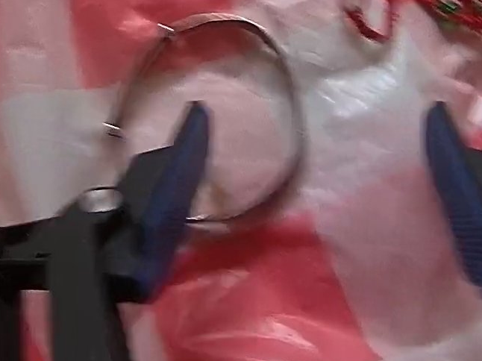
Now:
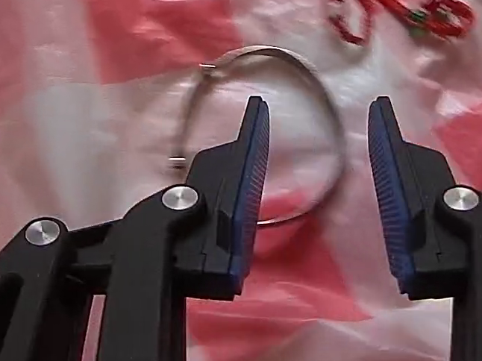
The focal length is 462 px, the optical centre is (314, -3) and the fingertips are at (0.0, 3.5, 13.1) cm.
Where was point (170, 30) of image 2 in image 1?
[162, 27]
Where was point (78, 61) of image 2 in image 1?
[57, 63]
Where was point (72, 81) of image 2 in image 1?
[49, 86]
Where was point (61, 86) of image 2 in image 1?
[37, 91]
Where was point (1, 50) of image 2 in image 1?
out of view
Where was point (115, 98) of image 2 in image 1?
[96, 105]
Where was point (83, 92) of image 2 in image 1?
[62, 97]
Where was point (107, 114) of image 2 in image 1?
[87, 123]
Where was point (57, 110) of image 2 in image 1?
[32, 118]
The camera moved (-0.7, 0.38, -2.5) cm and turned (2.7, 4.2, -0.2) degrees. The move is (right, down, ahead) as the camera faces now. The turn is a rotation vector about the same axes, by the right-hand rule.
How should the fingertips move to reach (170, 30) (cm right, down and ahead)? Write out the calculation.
In image 1: (162, 27)
Lens distortion: small
Corrected for the turn = (162, 27) rotated by (-2.7, -4.2, 0.2) degrees = (123, 49)
Parallax in x = 123 − 170 = -47 px
Pixels from centre = 123 − 314 = -191 px
Depth = (focal length × move right − pixels from centre × move ahead) / parallax = (462 × (-0.7) − (-191) × (-2.5)) / (-47) = (-323.4 − 477.5) / (-47) = -800.9 / (-47) = 17.0 cm
Right of the camera ≈ -5.5 cm
Down from the camera ≈ 1.3 cm
Offset = (right, down, depth) − fingertips = (-5.5, 1.3, 17.0) − (0.0, 3.5, 13.1) = (-5.5, -2.2, 3.9) cm
Is that point where the fingertips would close? no
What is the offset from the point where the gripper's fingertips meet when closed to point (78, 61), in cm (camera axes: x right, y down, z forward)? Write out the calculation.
In image 1: (57, 63)
Lens distortion: too large to triangulate
Depth ≈ 14.7 cm
Right of the camera ≈ -8.3 cm
Down from the camera ≈ 2.3 cm
Offset = (right, down, depth) − fingertips = (-8.3, 2.3, 14.7) − (0.0, 3.5, 13.1) = (-8.3, -1.2, 1.6) cm
Is that point where the fingertips would close? no
